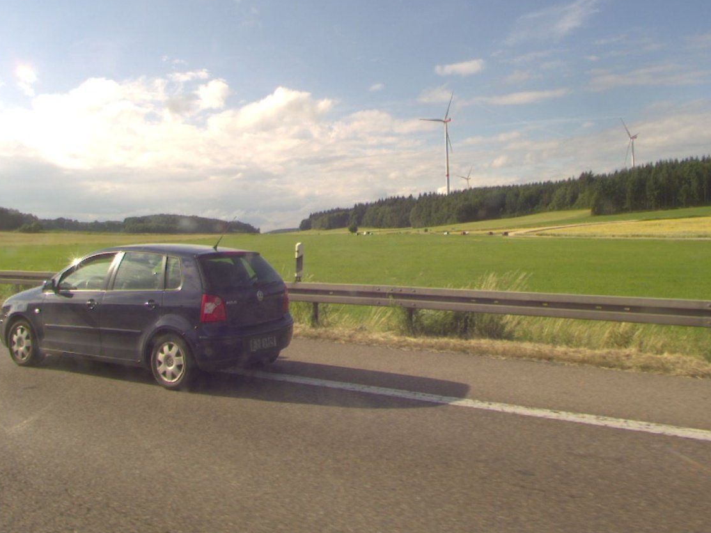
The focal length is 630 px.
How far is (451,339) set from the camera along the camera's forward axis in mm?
9192

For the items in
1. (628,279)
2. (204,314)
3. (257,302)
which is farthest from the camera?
(628,279)

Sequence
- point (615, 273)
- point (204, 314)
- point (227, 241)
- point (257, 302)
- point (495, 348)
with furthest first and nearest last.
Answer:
point (615, 273)
point (495, 348)
point (227, 241)
point (257, 302)
point (204, 314)

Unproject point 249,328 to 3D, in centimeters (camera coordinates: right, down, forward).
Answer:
(-108, 60, 635)

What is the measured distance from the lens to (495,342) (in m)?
8.71

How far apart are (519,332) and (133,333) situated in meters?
6.08

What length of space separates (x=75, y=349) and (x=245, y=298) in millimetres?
2172

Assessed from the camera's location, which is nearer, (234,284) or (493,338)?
(234,284)

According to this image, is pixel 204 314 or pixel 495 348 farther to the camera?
pixel 495 348

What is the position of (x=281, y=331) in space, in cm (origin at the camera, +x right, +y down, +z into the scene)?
(-79, 66, 670)

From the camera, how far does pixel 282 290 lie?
22.9 feet

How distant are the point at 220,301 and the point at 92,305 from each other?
1.72 metres

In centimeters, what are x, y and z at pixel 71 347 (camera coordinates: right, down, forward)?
(-320, 87, 701)

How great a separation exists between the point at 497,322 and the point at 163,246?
5344 mm

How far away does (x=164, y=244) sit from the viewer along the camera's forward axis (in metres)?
6.90

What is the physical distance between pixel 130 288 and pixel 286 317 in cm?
173

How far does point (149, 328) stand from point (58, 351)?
5.05 feet

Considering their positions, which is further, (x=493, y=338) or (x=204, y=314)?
(x=493, y=338)

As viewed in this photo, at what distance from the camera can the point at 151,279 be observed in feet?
27.5

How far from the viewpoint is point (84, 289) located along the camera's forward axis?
7.17 m

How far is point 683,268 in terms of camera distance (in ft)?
169

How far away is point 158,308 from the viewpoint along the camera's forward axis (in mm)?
6344

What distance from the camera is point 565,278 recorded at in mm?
45589
